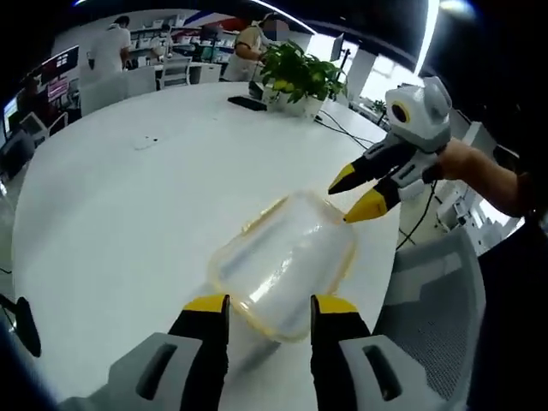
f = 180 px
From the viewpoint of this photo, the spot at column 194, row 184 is 29.4cm away.
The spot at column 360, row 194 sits 42.0cm from the camera.
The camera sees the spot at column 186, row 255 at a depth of 21.1cm.
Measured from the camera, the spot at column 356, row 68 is 334.5cm away.
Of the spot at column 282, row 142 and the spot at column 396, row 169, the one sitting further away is the spot at column 282, row 142.
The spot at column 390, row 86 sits 309.1cm from the camera.
